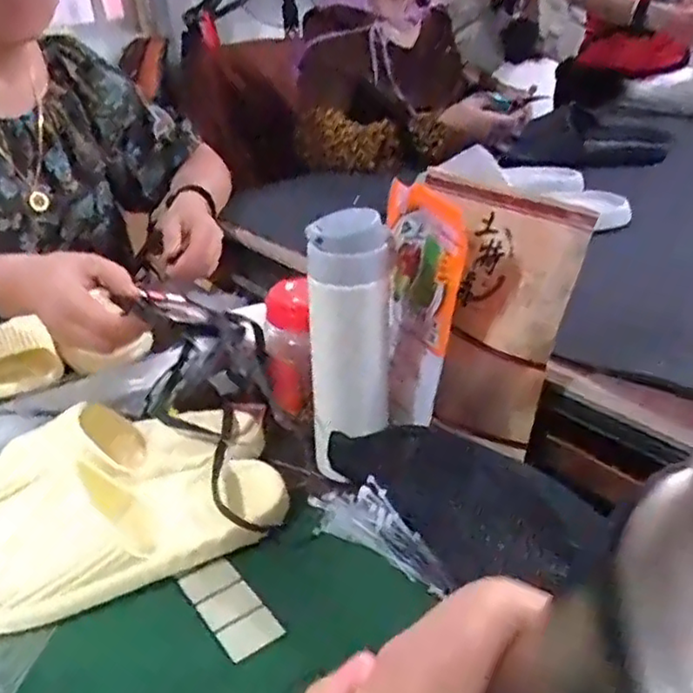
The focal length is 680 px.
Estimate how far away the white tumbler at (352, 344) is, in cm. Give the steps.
Endpoints: (335, 211), (345, 481)
Real span ≈ 21.8 cm
Apparent span = √((345 − 335)² + (481 − 211)²) = 270 px
Distance = focal length × real span / apparent span = 680 × 21.8 / 270 = 54.9 cm
